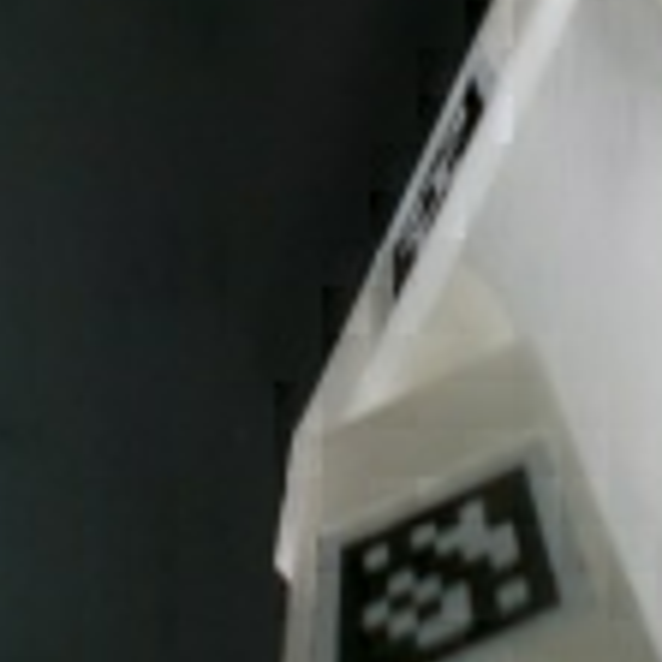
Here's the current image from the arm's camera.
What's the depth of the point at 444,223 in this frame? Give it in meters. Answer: Around 0.12 meters.
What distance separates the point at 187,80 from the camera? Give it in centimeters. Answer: The camera is 15 centimeters from the point at 187,80.
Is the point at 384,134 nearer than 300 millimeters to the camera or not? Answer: Yes.
